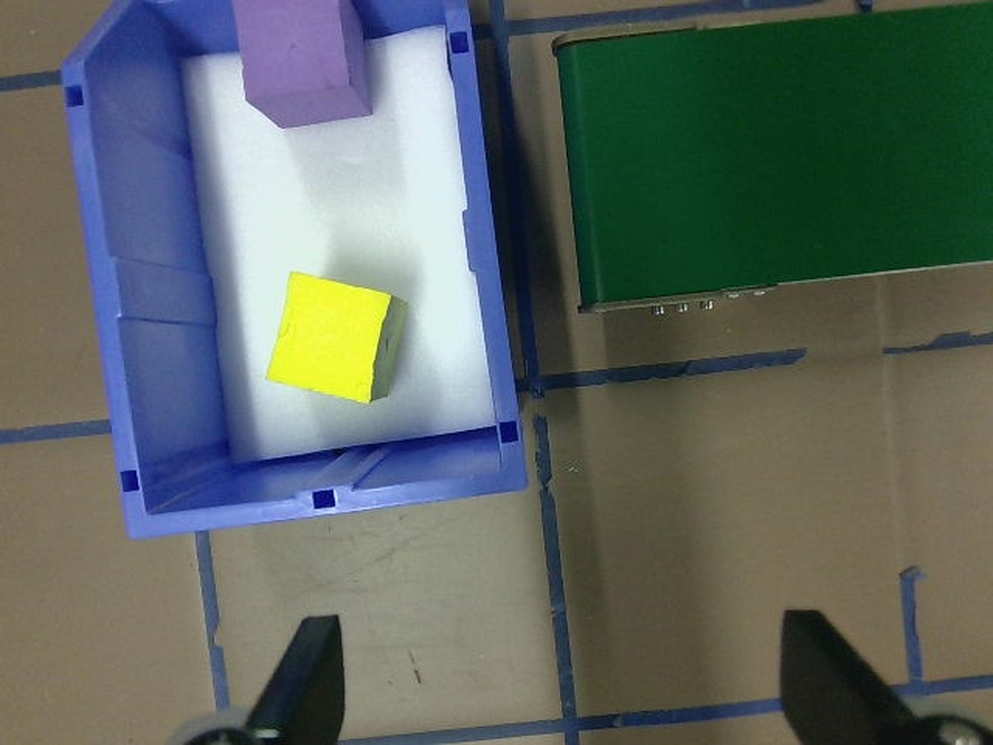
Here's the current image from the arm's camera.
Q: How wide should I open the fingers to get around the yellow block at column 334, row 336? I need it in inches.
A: Looks like 2.3 inches.
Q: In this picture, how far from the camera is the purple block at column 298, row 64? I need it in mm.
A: The purple block at column 298, row 64 sits about 397 millimetres away.
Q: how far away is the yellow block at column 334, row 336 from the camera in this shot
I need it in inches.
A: I'd say 15.7 inches.
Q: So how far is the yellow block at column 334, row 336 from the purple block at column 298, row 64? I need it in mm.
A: About 151 millimetres apart.
